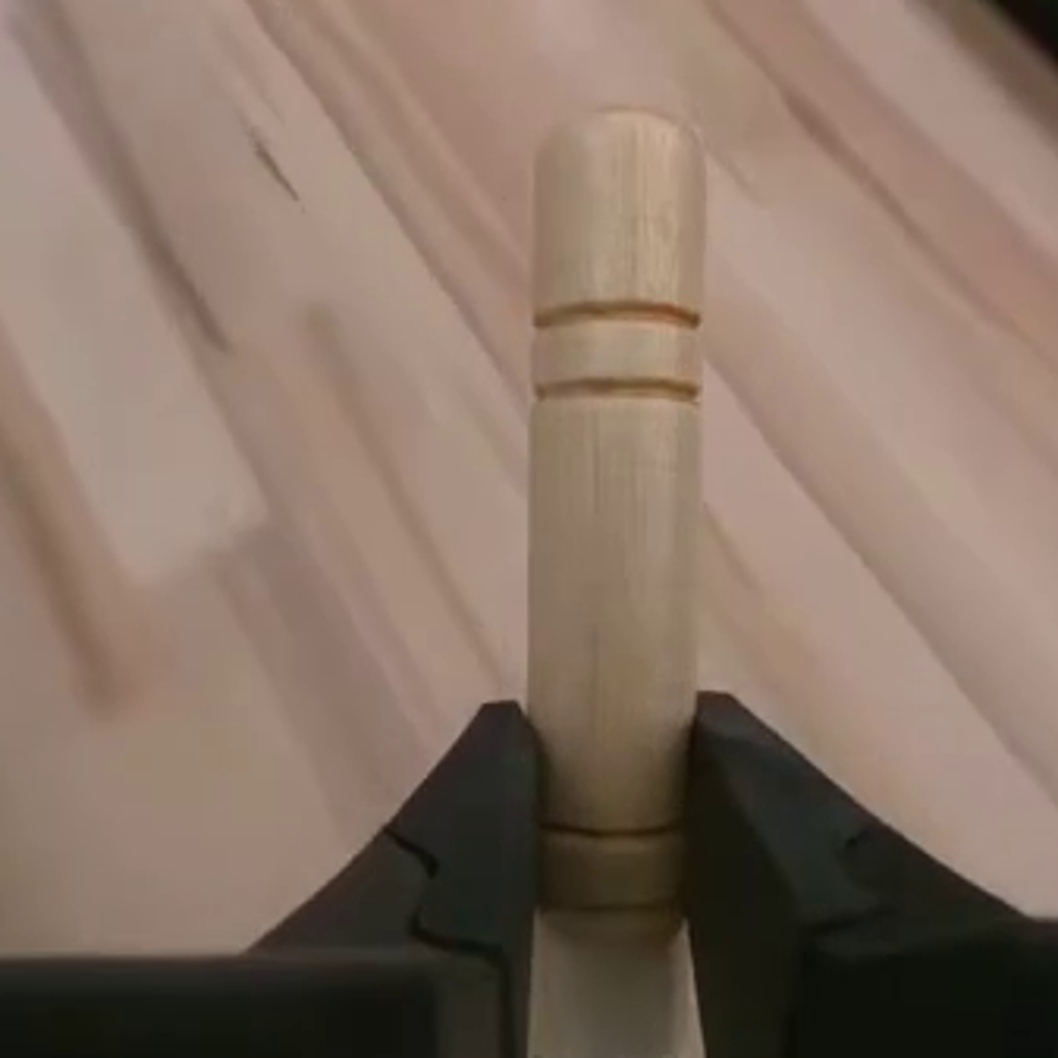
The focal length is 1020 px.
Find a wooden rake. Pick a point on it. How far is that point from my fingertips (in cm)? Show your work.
Where the fingertips would meet: pixel (591, 743), depth ≈ 10.9 cm
Wooden rake: pixel (616, 472), depth ≈ 10.0 cm
Forward = object depth − fingertip depth = 10.0 − 10.9 = -0.9 cm
Right of the fingertips ≈ 0.2 cm
Down from the fingertips ≈ -2.8 cm
Total distance = √(forward² + right² + down²) = √((-0.9)² + 0.2² + (-2.8)²) = 2.9 cm
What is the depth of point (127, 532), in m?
0.27
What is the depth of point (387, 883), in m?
0.07
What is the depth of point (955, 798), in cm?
23.1
